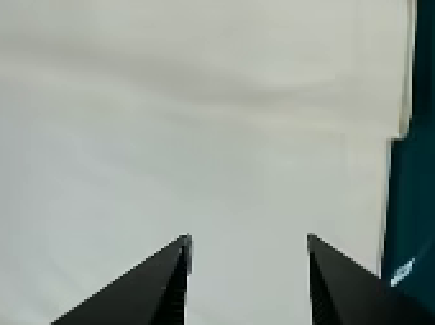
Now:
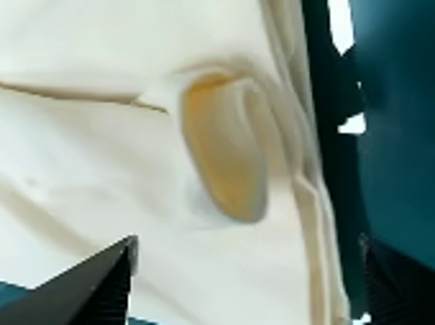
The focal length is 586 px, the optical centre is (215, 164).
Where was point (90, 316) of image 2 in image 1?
on the gripper
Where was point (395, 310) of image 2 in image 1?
on the gripper
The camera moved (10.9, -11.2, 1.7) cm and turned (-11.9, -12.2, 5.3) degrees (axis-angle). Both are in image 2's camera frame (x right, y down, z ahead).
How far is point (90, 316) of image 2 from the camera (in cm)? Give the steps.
Match in image 1: it moves with the camera, so can't triangulate
Depth by eye ≈ 13.3 cm
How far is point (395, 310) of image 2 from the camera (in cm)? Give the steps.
Match in image 1: it moves with the camera, so can't triangulate
Depth by eye ≈ 13.7 cm
